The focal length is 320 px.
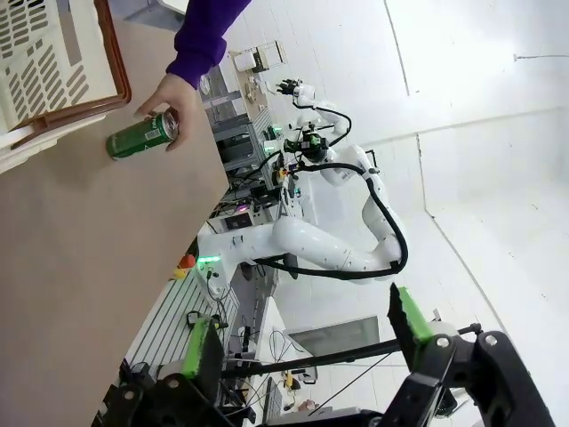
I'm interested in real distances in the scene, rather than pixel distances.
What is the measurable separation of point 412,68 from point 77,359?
428.5cm

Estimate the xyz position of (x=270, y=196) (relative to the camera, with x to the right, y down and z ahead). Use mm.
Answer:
(-138, -208, 2972)

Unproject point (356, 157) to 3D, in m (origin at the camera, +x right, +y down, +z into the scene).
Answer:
(0.264, -0.225, 1.163)

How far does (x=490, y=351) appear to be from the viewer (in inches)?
3.36

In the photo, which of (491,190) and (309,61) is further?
(491,190)

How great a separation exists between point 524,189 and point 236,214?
4.185m

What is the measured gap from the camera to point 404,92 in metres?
3.753

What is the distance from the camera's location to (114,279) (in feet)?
1.560

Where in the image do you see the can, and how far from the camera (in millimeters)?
(140, 135), 508 millimeters

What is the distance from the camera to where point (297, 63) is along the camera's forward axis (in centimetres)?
377.0

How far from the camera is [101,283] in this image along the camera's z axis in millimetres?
444

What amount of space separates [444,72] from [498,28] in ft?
3.572

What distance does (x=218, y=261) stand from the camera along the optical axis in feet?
3.436

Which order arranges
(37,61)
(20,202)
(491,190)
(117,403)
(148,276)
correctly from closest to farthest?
(117,403), (37,61), (20,202), (148,276), (491,190)

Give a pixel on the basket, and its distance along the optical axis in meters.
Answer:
[53, 67], 0.269 meters

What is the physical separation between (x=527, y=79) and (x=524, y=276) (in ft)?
8.971

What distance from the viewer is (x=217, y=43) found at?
1.607 ft

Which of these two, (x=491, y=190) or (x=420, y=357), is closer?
(x=420, y=357)

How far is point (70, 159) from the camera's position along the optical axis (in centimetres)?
42.2
